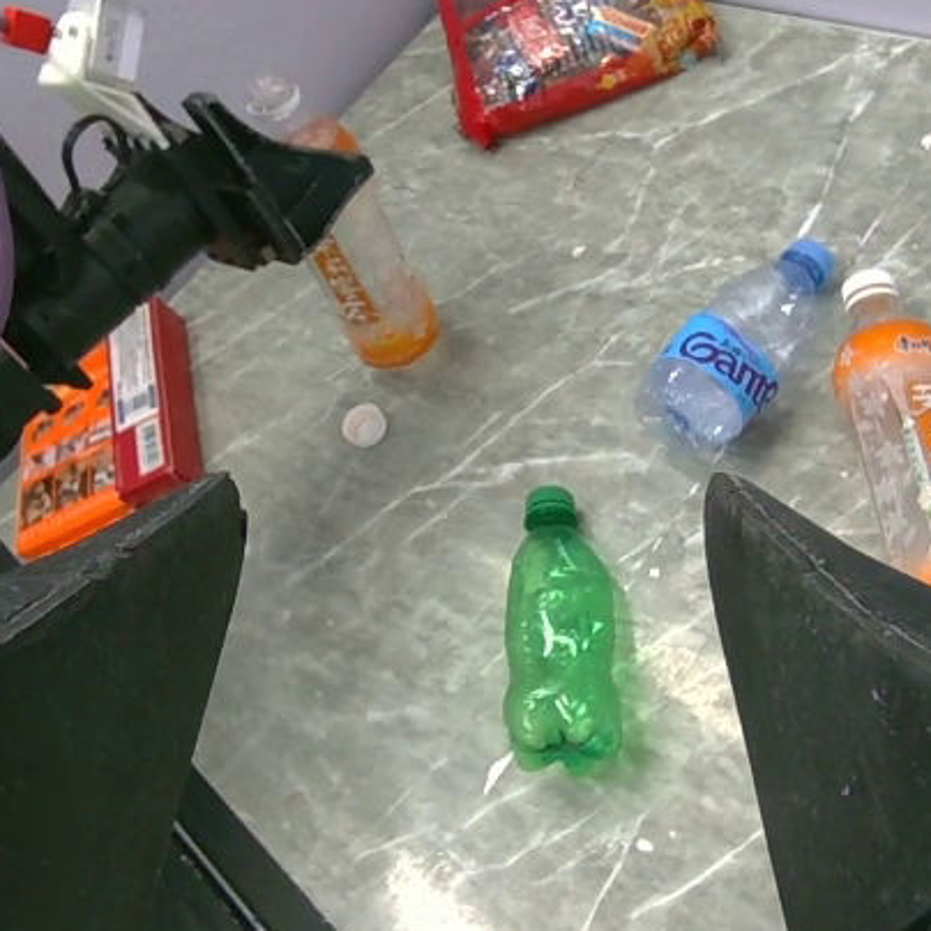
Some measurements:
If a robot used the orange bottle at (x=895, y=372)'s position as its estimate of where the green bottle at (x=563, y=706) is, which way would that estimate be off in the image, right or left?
right

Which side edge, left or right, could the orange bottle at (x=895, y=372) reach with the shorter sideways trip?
right

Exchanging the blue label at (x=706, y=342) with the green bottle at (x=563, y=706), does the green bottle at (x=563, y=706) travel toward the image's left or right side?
right

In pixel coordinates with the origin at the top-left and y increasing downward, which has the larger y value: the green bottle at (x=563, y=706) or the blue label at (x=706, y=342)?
the green bottle

